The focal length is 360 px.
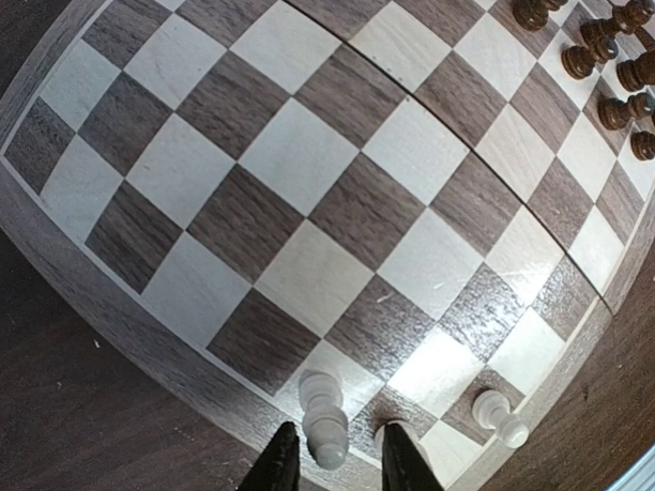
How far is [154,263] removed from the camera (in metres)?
0.119

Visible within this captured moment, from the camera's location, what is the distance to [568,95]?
12.7 cm

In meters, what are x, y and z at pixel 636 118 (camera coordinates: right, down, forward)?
(0.134, -0.057, 0.111)

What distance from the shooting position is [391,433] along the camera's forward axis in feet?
0.275

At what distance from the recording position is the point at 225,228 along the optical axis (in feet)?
0.393

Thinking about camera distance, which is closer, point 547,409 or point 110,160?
point 110,160

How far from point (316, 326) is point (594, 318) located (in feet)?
0.424

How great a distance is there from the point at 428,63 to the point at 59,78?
0.487 ft

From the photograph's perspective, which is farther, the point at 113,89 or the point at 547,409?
the point at 547,409

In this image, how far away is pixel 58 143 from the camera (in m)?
0.112

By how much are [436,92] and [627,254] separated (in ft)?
0.404

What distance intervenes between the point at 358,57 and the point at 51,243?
0.137m

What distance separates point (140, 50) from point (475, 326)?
16.8cm

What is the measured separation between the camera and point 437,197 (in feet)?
0.408

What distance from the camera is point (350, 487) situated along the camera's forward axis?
0.429ft

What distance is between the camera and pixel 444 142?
0.123 metres

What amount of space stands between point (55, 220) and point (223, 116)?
0.079 meters

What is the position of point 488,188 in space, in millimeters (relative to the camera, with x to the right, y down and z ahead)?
(61, -22, 126)

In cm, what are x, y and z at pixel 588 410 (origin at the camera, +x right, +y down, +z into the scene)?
(16.2, 10.2, 16.8)

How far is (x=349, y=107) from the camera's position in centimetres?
12.0
